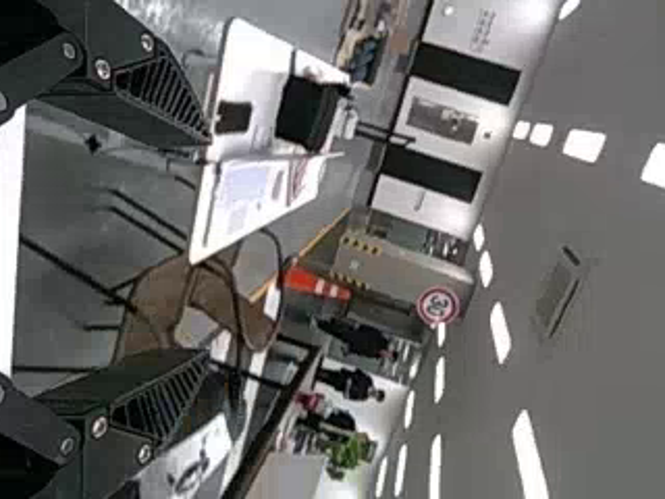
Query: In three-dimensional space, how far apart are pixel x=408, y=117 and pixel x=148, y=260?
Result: 7.53 metres.
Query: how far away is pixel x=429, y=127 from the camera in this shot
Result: 8.82 metres.
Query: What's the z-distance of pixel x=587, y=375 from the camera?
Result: 2.92 metres.
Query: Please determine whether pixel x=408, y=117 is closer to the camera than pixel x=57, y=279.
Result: No.
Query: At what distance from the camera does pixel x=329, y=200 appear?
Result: 6.41 metres.
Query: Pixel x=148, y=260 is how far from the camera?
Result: 2.28 metres.
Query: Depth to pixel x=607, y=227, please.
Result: 3.31 metres.
